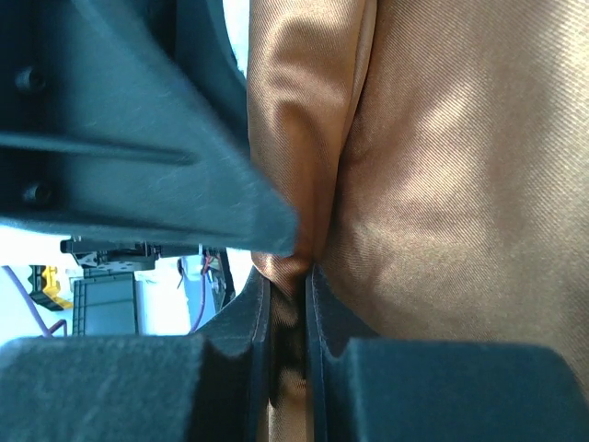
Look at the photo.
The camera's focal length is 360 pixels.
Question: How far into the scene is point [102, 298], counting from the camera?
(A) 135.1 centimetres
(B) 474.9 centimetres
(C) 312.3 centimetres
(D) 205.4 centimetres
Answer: D

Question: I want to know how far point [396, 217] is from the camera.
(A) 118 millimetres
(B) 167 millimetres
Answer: A

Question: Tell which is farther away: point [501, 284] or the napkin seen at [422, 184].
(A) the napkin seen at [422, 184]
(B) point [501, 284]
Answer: A

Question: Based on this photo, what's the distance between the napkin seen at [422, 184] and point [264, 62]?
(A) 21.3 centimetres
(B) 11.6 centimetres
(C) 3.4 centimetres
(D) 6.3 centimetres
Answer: D

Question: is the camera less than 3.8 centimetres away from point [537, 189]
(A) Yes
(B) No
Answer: B

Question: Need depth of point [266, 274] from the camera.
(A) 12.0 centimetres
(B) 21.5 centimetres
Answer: A

